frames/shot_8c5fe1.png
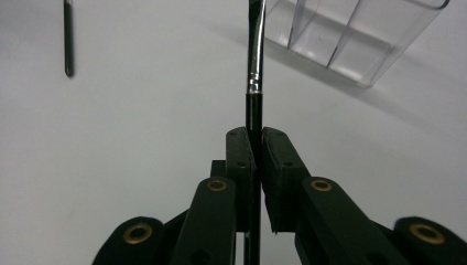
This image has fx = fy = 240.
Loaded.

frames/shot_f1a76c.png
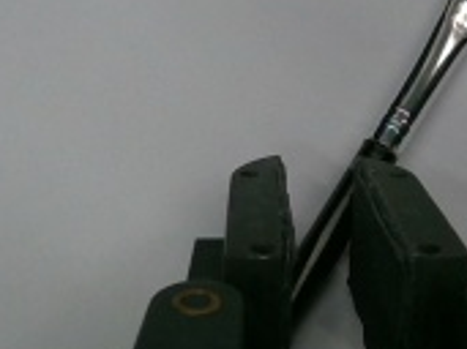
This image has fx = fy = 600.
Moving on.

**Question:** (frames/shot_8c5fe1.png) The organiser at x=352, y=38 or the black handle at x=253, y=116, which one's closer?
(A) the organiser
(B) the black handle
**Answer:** (B)

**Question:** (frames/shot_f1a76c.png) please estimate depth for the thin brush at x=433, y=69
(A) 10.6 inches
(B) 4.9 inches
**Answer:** (B)

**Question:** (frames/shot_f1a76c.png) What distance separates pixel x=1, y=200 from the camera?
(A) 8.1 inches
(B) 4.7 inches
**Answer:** (B)

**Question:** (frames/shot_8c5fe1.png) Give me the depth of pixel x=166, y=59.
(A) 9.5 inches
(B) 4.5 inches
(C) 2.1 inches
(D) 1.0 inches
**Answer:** (A)

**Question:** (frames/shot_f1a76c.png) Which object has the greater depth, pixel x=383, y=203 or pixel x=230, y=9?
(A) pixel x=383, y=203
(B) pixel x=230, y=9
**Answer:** (B)

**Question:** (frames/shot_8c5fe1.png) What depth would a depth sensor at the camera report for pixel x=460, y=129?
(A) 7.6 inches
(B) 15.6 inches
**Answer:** (A)

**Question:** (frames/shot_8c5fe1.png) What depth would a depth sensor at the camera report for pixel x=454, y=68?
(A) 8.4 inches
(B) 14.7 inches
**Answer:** (A)

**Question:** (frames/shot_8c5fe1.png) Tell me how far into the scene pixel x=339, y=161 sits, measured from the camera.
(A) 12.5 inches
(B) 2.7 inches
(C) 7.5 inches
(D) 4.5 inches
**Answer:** (C)

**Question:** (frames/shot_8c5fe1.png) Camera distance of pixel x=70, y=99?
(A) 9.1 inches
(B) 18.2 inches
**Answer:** (A)

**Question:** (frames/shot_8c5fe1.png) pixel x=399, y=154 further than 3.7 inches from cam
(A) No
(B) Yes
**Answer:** (B)

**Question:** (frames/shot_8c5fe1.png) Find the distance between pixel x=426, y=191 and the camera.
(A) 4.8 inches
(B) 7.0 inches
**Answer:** (B)

